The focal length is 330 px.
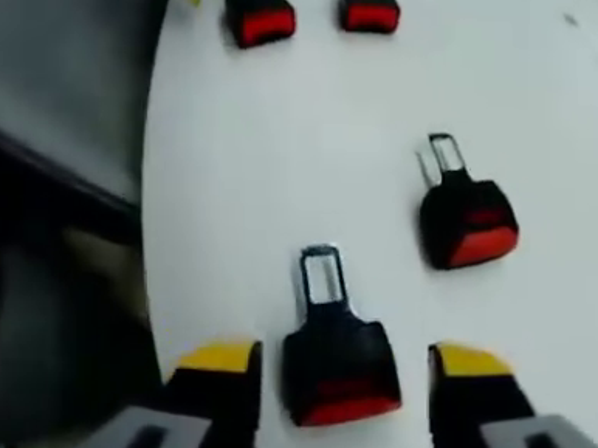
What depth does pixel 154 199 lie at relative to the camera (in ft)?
0.607

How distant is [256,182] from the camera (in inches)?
7.51

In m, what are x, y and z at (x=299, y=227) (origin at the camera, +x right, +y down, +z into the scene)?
(0.000, 0.002, 0.180)

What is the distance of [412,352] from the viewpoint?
155 millimetres

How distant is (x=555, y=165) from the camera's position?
0.204 metres

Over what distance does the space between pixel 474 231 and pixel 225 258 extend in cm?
13.2

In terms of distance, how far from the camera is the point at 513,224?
0.506ft

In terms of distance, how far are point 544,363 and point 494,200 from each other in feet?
0.362

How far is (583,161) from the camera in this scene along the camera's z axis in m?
0.208

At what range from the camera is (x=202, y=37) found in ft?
0.804

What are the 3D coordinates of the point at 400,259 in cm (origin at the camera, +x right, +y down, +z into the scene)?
(5.6, 2.0, 17.4)

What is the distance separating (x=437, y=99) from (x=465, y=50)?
0.094 metres

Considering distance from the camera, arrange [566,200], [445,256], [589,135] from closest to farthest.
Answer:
[445,256]
[566,200]
[589,135]

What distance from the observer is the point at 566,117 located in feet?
0.749

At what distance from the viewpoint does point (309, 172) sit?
19.4cm

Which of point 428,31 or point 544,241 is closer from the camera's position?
point 544,241

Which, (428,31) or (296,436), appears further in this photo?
(428,31)

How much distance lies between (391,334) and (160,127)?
19.4 centimetres

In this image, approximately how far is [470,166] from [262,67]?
0.556 feet

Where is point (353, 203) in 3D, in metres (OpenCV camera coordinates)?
(0.032, -0.012, 0.187)

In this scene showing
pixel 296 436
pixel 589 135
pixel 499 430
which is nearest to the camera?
pixel 499 430

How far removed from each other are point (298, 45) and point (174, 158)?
0.453 feet

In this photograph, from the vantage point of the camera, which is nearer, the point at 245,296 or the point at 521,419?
the point at 521,419
